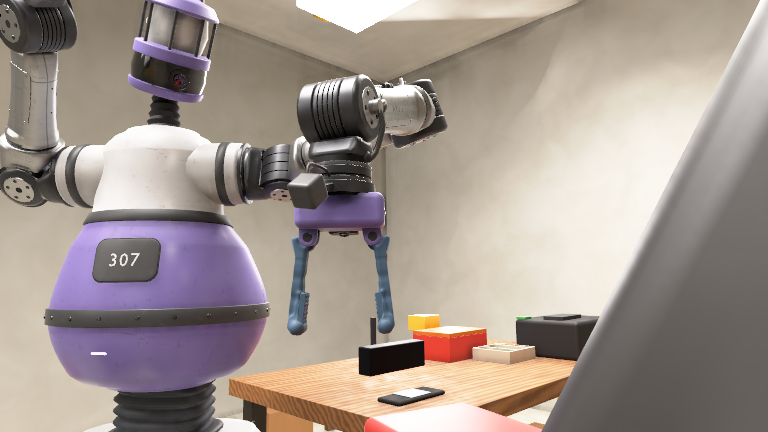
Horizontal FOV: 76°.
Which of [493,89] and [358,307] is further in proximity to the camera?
[358,307]

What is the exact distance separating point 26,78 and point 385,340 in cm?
457.6

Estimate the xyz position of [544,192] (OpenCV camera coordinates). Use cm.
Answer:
(130.2, -19.1, 401.1)

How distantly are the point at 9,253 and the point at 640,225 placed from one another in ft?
13.473

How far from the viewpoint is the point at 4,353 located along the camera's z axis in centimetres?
294.0

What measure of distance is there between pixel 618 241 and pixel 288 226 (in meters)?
2.693

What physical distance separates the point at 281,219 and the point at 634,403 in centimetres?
440.8

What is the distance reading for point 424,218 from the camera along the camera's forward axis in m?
4.908

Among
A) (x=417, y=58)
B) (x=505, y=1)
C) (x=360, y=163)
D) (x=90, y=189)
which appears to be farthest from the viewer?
(x=417, y=58)

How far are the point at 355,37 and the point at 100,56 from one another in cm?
204.7

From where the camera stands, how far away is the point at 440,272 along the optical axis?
15.458ft

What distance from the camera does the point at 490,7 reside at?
3983mm

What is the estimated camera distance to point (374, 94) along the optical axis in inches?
20.06

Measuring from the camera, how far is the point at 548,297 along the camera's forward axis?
3.918 meters

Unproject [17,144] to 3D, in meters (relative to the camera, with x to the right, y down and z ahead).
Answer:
(-0.691, -0.135, 0.932)

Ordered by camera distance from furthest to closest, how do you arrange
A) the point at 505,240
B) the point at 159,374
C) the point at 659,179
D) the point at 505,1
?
the point at 505,240 → the point at 505,1 → the point at 659,179 → the point at 159,374

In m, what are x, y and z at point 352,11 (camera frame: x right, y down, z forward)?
(-0.216, -1.405, 3.396)

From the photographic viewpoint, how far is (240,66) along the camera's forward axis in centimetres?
425.2

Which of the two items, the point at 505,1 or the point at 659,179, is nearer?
the point at 659,179

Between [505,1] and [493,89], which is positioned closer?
[505,1]

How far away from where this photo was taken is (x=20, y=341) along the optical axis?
2999mm

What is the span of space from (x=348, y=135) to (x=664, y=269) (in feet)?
1.391

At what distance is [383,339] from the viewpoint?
5111 mm
